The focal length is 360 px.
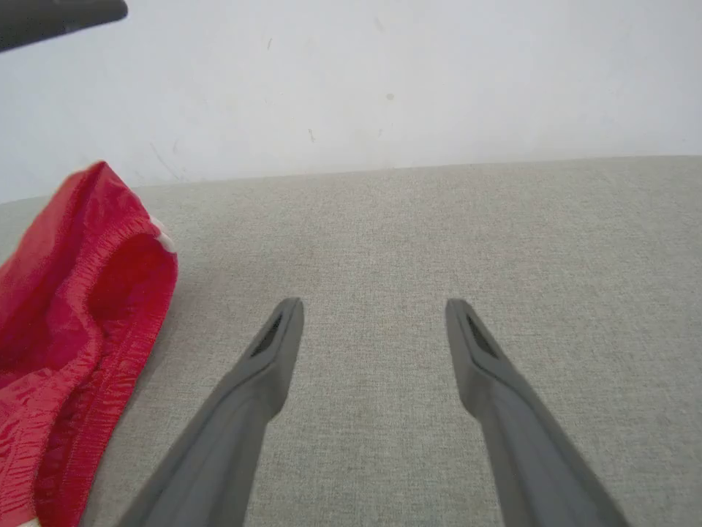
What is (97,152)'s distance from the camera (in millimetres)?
625

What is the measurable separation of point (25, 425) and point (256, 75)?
0.469m

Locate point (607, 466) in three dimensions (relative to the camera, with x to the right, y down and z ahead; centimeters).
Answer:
(12.3, 9.8, 16.3)

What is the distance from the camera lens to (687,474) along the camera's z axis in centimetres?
15.5

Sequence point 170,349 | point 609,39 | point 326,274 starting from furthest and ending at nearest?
point 609,39 > point 326,274 > point 170,349

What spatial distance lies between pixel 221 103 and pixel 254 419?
563 mm

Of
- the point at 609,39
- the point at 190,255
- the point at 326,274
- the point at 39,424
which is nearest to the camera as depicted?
the point at 39,424

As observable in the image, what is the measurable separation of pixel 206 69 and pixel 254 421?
0.558 meters

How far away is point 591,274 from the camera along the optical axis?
25.0 cm

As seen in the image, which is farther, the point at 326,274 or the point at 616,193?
the point at 616,193

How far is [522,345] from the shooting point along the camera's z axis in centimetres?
21.5

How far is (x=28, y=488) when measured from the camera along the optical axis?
17.1 centimetres

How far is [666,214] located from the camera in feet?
0.966

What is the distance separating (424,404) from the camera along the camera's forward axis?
0.650 ft

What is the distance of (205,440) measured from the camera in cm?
6.6

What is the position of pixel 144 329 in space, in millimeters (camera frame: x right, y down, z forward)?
(-136, 43, 247)

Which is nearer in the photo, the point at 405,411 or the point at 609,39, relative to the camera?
the point at 405,411

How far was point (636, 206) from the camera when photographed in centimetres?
30.8

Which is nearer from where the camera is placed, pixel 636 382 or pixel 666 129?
pixel 636 382

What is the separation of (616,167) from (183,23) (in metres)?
0.559

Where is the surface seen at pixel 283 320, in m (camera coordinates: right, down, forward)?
(-0.018, 0.015, 0.097)

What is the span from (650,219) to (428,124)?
0.321 metres

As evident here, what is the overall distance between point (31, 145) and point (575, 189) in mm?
831
